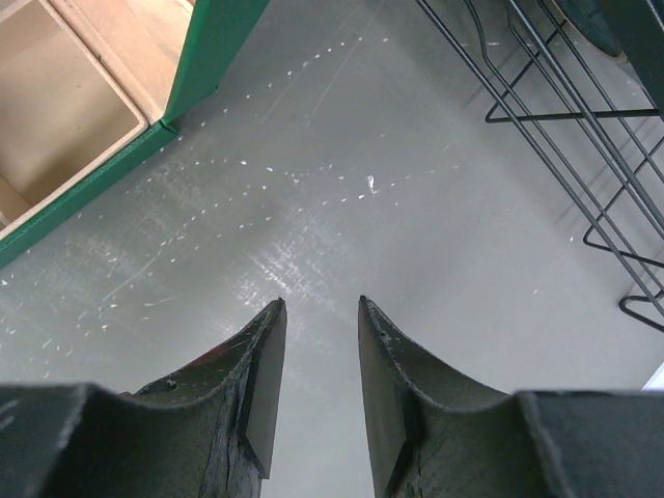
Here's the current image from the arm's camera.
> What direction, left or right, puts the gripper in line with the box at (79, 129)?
Left
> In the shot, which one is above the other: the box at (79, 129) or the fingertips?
The box at (79, 129)
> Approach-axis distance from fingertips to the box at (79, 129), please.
107 mm
